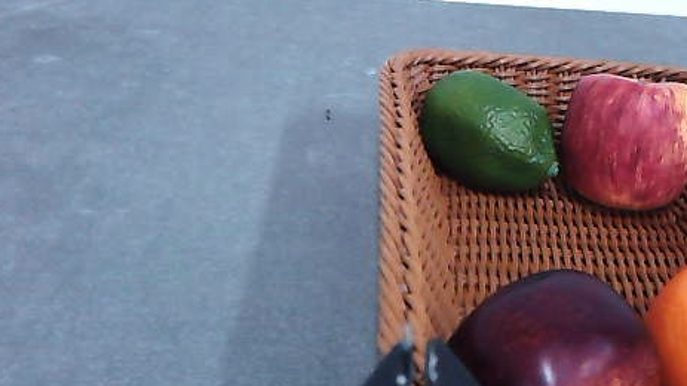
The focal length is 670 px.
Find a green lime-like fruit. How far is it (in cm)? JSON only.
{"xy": [487, 132], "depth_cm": 34.6}
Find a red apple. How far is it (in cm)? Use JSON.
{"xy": [632, 134], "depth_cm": 33.1}
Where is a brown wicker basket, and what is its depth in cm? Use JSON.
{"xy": [454, 241], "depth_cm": 33.6}
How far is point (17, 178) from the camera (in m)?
0.364
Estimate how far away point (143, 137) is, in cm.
41.4
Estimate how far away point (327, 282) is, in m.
0.317
